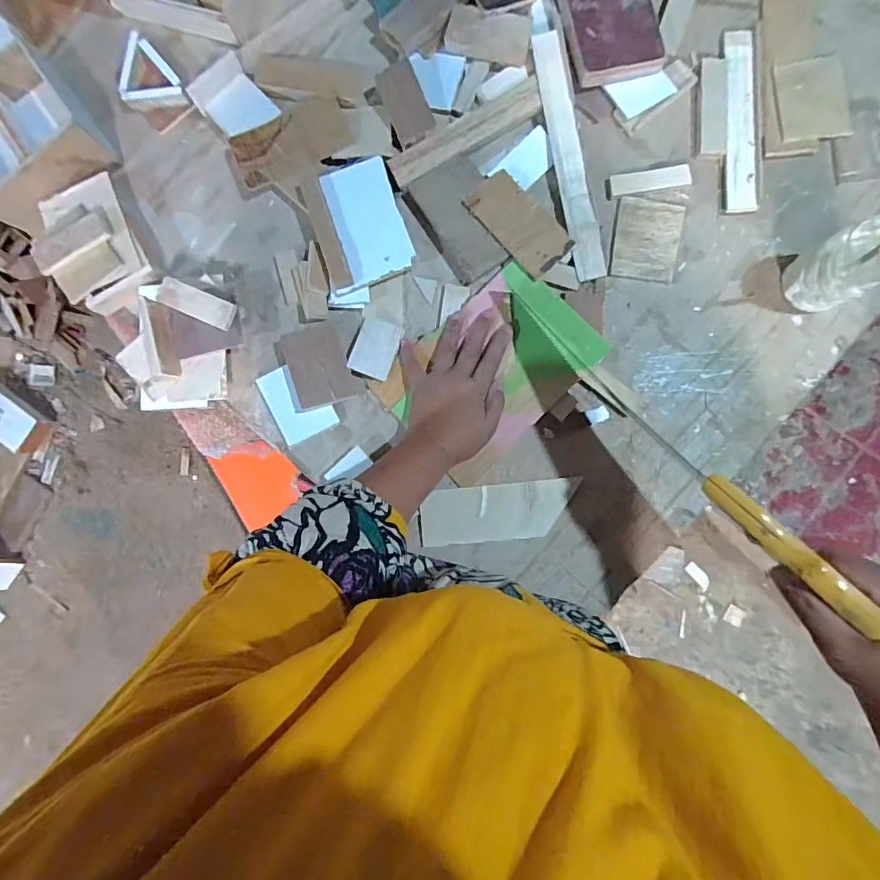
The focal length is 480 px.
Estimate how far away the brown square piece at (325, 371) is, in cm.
54.2
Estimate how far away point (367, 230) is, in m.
0.54
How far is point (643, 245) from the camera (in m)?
0.53
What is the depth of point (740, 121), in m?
0.52
